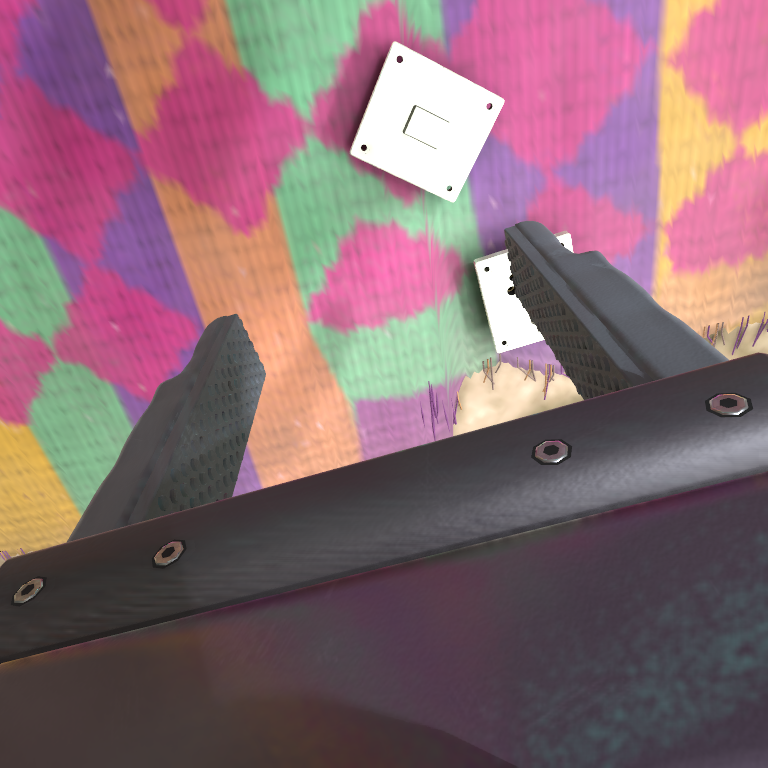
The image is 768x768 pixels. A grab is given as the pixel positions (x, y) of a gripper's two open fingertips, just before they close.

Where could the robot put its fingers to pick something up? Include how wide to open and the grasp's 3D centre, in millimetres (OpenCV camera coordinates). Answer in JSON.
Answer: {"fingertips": [[348, 86], [490, 157]], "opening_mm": 85, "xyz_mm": [20, -140, 307]}

